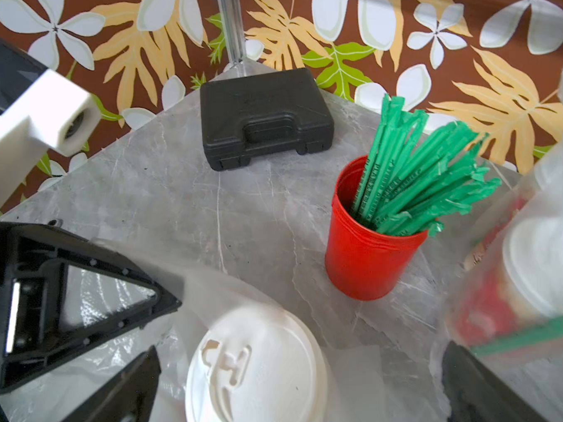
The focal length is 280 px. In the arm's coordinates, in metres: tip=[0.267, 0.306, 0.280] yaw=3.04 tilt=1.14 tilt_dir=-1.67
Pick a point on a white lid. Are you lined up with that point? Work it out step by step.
White lid: at (255, 388)
Where the gripper would land if it went straight down: (298, 399)
Error right in the picture ≈ -0.026 m
Error up in the picture ≈ 0.004 m
Picture right, in the arm's axes = (cos(yaw), sin(yaw)) = (cos(3.04), sin(3.04)) = (-0.995, 0.101)
Picture up, in the arm's axes = (-sin(yaw), cos(yaw)) = (-0.101, -0.995)
Move = error right × picture right + error up × picture up = -0.026 × (-0.995, 0.101) + 0.004 × (-0.101, -0.995) = (0.025, -0.007) m
New position = tip + move = (0.267, 0.306) + (0.025, -0.007) = (0.292, 0.299) m
Distance to move = √(0.025² + (-0.007)²) = 0.026 m
Lined up (within 0.02 m)? 0.026 ≥ 0.02, so no
